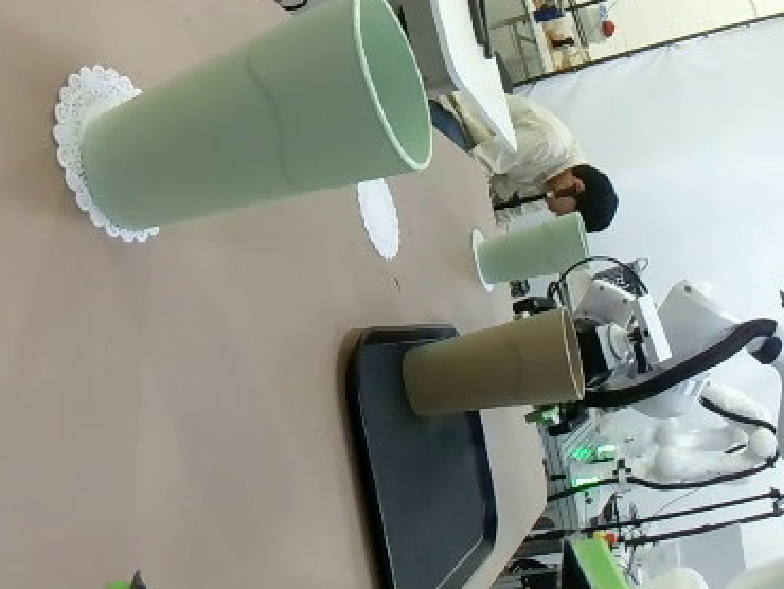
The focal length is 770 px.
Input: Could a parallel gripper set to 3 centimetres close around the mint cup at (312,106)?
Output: No
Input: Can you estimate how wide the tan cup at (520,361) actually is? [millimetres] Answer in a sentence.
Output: A gripper closing on the tan cup at (520,361) needs an opening of about 69 millimetres.
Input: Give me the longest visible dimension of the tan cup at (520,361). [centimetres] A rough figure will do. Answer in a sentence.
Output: The object referred to as the tan cup at (520,361) is roughly 16 centimetres long.
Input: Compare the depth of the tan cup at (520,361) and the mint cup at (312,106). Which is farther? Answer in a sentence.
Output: Seen from the camera, of the tan cup at (520,361) and the mint cup at (312,106) the further one is the tan cup.
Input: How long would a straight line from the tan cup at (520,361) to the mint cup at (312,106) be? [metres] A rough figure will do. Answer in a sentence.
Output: The distance from the tan cup at (520,361) to the mint cup at (312,106) is 0.41 metres.
